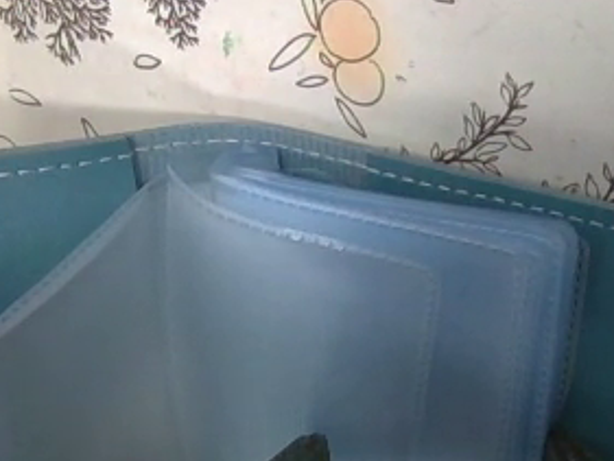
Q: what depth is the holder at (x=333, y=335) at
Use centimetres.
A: 13.8 cm
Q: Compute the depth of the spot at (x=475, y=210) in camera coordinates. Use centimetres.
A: 12.4 cm
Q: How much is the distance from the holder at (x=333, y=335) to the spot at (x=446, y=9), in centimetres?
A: 5.2 cm
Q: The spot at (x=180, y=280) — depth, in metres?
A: 0.147 m
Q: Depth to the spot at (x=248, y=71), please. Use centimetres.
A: 14.8 cm
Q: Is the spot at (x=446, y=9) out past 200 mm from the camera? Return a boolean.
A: False
